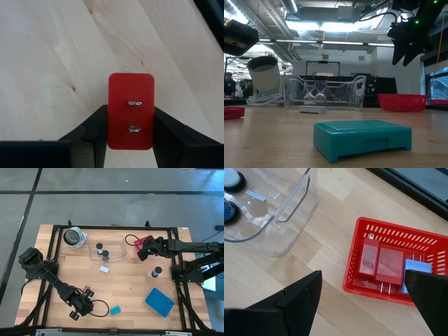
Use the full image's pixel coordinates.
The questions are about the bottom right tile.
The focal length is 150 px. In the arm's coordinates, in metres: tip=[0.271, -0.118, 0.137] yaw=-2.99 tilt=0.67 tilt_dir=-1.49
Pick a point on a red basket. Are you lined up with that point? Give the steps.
Red basket: pixel (398, 269)
Spot straight below the gripper: (355, 288)
Gap right in the picture ≈ 0.071 m
Gap up in the picture ≈ 0.031 m
Picture right, in the arm's axes = (cos(yaw), sin(yaw)) = (cos(-2.99), sin(-2.99)) = (-0.989, -0.151)
Picture up, in the arm's axes = (-sin(yaw), cos(yaw)) = (0.151, -0.989)
Move = gap right · picture right + gap up · picture up = 0.071 · (-0.989, -0.151) + 0.031 · (0.151, -0.989) = (-0.066, -0.041) m
New position = tip + move = (0.271, -0.118) + (-0.066, -0.041) = (0.205, -0.159) m
Distance to move = √((-0.066)² + (-0.041)²) = 0.078 m
Lined up (within 0.02 m)? 0.078 ≥ 0.02, so no
